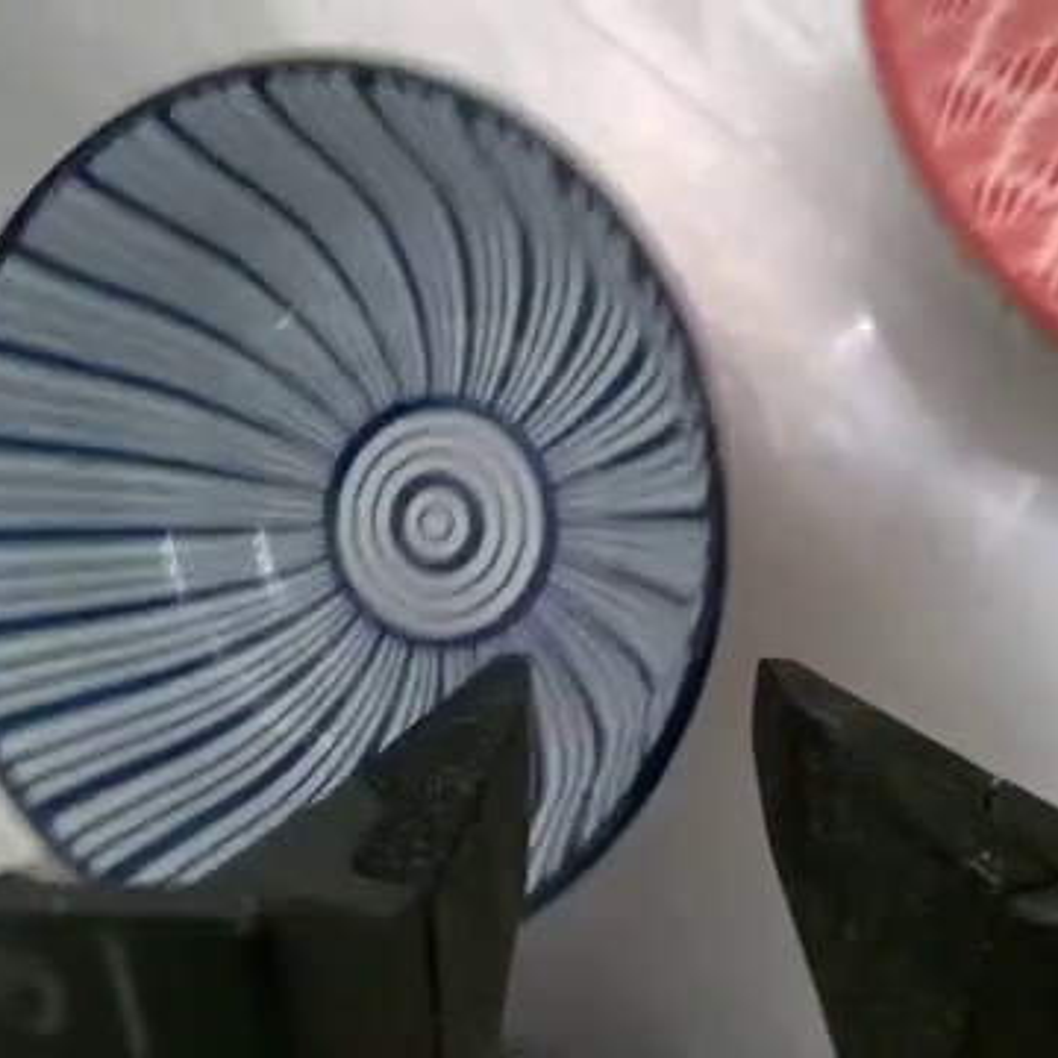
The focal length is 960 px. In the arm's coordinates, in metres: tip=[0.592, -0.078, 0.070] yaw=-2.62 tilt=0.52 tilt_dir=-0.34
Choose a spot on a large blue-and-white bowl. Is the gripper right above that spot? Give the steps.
Large blue-and-white bowl: at (321, 445)
Going straight down, the gripper lands at: (722, 655)
Gap right in the image ≈ -0.075 m
Gap up in the image ≈ 0.038 m
Image right, in the arm's axes = (cos(yaw), sin(yaw)) = (cos(-2.62), sin(-2.62)) = (-0.867, -0.498)
Image up, in the arm's axes = (-sin(yaw), cos(yaw)) = (0.498, -0.867)
Move = gap right * image right + gap up * image up = -0.075 * (-0.867, -0.498) + 0.038 * (0.498, -0.867) = (0.084, 0.004) m
New position = tip + move = (0.592, -0.078) + (0.084, 0.004) = (0.676, -0.074) m
Length of the move = sqrt(0.084^2 + 0.004^2) = 0.084 m
Lined up (within 0.02 m)? 0.084 >= 0.02, so no
